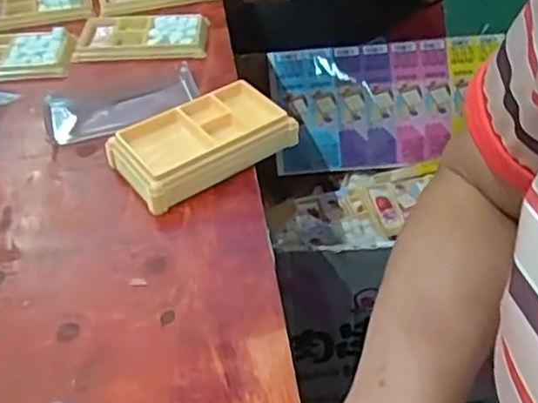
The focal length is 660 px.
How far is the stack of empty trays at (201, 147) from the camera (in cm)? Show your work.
Endpoints: (125, 180), (274, 103)
Real size ≈ 14.0 cm
Size in pixels = sqrt((274 - 125)^2 + (180 - 103)^2) = 168 px
Depth = focal length * real size / size in pixels = 660 * 14.0 / 168 = 55.0 cm
